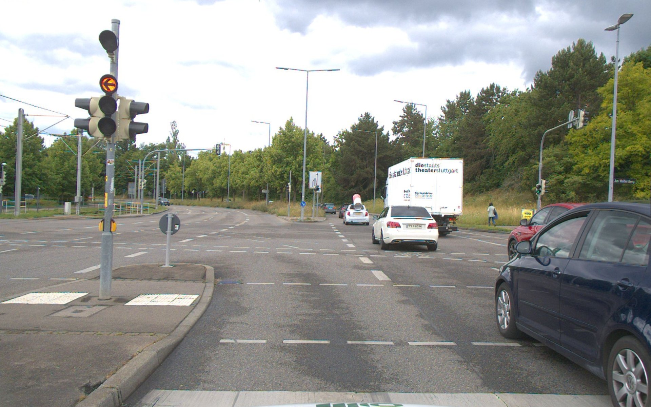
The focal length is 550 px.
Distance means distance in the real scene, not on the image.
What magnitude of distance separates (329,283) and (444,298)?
8.01 ft

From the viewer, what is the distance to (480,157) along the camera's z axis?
2873 inches

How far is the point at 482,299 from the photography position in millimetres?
8716

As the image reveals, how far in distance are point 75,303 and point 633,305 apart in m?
6.87

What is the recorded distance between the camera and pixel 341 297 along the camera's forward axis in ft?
29.1

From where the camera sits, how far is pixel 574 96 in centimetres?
5774

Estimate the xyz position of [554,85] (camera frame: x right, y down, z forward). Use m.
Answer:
(21.69, -10.53, 52.96)

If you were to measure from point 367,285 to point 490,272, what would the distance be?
3.75 metres

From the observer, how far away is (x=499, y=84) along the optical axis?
232 ft

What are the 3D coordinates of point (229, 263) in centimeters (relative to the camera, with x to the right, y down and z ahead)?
(-238, 142, 1287)

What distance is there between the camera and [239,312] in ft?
24.9

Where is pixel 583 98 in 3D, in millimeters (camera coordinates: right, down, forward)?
(24664, -9477, 53427)

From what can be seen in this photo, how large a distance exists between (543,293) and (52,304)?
6.33 m

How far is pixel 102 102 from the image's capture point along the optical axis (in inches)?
298

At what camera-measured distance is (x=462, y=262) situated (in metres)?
14.5

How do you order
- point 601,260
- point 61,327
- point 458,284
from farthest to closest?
1. point 458,284
2. point 61,327
3. point 601,260

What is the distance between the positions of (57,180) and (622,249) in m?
75.6

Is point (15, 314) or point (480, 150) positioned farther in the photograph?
point (480, 150)

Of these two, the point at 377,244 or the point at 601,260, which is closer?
the point at 601,260

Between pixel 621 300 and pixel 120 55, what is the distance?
6984mm

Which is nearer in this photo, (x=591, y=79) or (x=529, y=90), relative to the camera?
(x=591, y=79)

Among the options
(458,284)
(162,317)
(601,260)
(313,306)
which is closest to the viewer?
(601,260)

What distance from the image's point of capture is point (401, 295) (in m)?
9.05
